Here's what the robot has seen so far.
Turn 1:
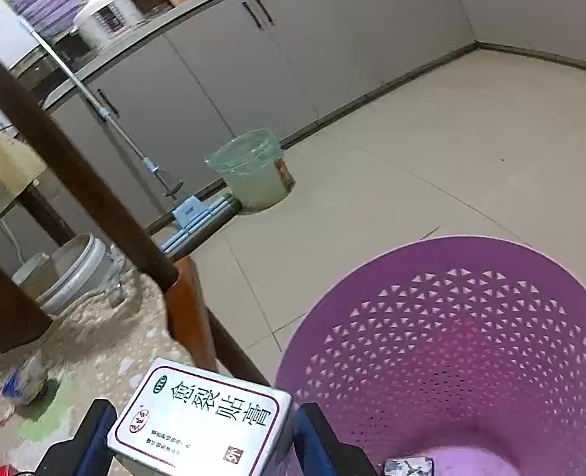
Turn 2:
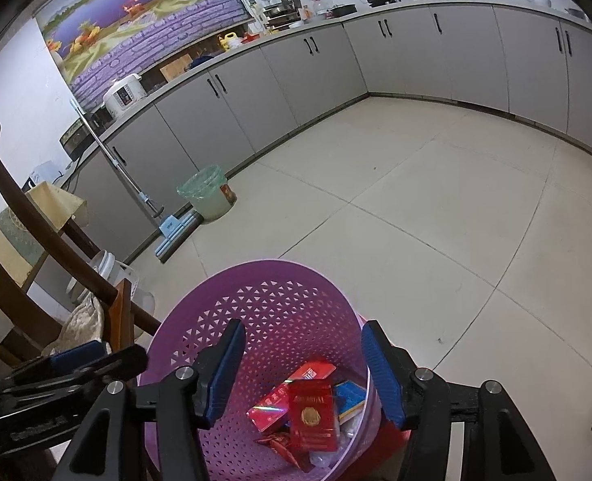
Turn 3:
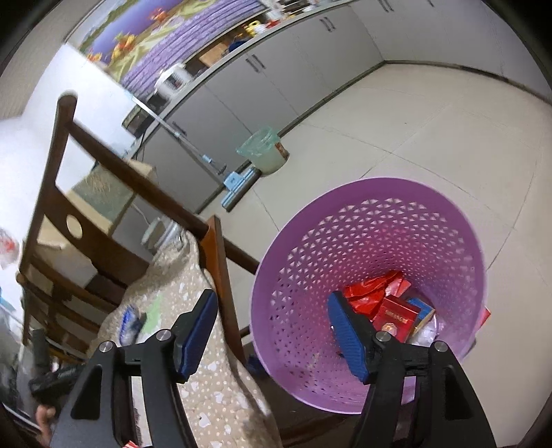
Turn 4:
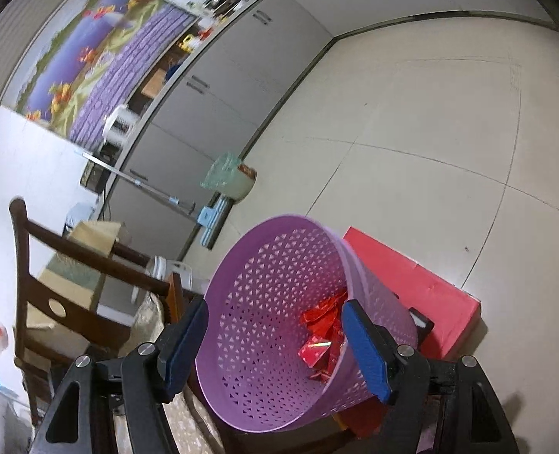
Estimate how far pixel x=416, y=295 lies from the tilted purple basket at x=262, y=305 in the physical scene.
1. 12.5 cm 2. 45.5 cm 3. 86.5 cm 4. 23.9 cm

4

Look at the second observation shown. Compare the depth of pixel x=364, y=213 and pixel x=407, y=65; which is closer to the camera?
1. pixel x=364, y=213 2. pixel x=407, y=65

1

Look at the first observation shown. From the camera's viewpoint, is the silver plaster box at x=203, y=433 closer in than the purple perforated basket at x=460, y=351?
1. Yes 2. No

1

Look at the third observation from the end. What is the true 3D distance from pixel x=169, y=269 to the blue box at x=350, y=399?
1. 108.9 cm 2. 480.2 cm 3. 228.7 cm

1

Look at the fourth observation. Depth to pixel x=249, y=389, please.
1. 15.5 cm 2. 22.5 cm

2

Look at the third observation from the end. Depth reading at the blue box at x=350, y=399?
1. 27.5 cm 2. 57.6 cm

1

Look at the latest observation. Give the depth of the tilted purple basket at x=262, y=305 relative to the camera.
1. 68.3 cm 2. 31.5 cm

2

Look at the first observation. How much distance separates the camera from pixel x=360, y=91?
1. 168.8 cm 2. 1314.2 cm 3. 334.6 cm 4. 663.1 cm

1

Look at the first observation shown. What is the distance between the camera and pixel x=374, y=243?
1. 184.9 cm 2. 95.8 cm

2

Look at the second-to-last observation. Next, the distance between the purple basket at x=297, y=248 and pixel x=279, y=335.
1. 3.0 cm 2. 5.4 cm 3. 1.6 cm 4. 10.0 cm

4

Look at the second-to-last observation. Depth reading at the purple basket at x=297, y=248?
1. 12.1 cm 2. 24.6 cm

2

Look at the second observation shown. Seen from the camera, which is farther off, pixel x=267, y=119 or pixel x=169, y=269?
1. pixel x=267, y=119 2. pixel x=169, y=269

1

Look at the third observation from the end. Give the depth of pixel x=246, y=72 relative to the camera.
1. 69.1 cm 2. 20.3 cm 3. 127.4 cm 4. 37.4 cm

3

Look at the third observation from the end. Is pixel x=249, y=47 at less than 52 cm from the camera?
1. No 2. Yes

1

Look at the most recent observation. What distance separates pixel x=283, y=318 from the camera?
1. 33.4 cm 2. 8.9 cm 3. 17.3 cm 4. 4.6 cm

1

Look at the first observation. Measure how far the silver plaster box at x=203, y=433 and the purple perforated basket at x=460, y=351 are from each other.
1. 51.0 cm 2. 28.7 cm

2

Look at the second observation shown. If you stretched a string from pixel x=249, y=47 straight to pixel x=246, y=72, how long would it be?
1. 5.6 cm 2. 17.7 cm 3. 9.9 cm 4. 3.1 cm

2

